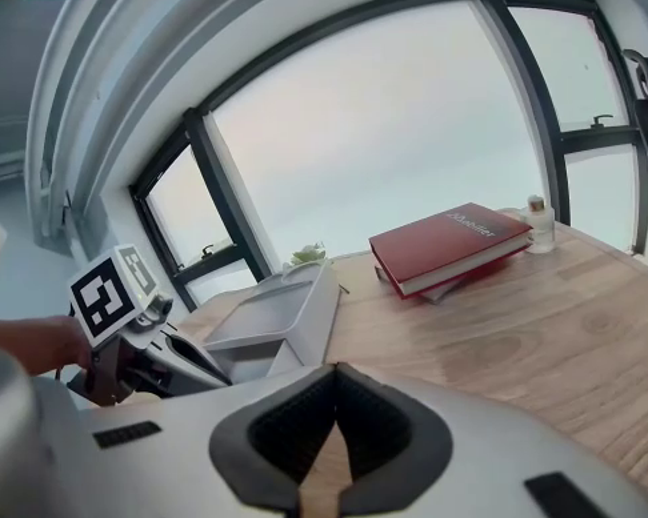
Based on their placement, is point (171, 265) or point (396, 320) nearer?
point (396, 320)

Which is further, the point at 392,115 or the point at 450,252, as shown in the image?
the point at 392,115

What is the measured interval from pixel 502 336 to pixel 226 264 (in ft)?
4.473

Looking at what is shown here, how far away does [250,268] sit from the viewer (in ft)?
3.787

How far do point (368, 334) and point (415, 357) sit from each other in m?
0.088

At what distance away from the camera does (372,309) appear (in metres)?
0.345

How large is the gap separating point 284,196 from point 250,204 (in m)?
0.223

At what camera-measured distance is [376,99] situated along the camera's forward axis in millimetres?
737

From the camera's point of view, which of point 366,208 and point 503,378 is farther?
point 366,208

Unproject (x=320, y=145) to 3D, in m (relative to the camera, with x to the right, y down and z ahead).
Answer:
(-0.021, -0.535, 0.885)

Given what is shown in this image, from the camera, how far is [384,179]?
2.830 ft

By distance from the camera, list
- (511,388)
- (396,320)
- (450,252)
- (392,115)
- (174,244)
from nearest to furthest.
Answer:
(511,388), (450,252), (396,320), (392,115), (174,244)

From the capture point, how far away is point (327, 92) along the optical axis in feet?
2.559

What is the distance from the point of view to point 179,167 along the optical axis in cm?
110.3

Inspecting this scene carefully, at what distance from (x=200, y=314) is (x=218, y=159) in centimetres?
82.7

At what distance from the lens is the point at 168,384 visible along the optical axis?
146mm

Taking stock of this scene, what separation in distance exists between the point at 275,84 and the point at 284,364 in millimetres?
1175

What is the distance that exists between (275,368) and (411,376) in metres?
0.152

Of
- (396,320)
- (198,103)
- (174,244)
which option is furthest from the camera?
(174,244)

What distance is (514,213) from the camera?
41.9cm

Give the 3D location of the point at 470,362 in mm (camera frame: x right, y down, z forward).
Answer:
(155, 111, 168)

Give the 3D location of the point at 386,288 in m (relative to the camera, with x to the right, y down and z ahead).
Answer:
(0.126, 0.059, 0.393)

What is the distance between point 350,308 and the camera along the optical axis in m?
0.381
